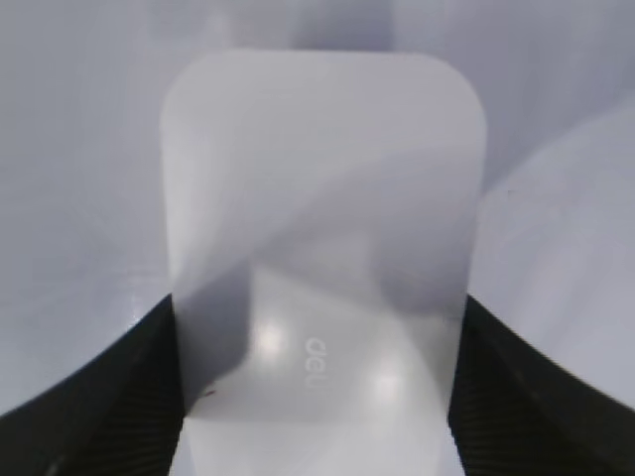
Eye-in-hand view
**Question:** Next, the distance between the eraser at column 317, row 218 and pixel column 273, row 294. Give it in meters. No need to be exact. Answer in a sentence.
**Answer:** The vector from the eraser at column 317, row 218 to pixel column 273, row 294 has a length of 0.02 m.

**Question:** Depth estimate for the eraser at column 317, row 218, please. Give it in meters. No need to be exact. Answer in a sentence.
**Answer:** The camera sees the eraser at column 317, row 218 at a depth of 0.10 m.

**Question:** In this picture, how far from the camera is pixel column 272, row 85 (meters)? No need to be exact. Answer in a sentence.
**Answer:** Looking through the camera, pixel column 272, row 85 is about 0.09 m away.

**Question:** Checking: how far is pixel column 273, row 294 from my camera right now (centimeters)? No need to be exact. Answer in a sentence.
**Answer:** Pixel column 273, row 294 sits 10 cm from the camera.

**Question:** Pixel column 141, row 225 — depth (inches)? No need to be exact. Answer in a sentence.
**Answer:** Pixel column 141, row 225 lies at roughly 6 in from the camera.

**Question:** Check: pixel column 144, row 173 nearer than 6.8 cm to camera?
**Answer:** no

